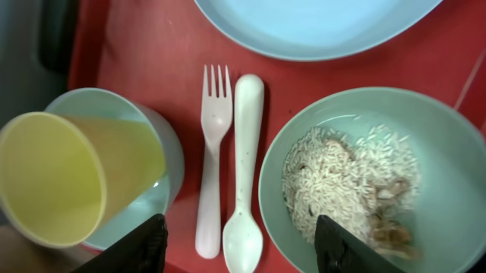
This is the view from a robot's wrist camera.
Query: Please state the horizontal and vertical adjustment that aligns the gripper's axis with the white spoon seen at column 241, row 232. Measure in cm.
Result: 0.1 cm right, then 7.8 cm down.
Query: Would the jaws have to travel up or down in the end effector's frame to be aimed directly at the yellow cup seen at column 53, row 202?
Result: Down.
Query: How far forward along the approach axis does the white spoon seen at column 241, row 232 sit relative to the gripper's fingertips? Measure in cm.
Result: 7.3 cm.
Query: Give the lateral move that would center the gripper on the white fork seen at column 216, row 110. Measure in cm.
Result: 1.9 cm left.
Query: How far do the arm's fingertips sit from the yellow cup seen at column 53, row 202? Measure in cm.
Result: 12.8 cm.
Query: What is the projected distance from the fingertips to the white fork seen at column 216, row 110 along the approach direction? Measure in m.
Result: 0.108 m.
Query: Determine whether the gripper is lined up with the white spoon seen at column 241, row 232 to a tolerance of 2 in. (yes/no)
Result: No.
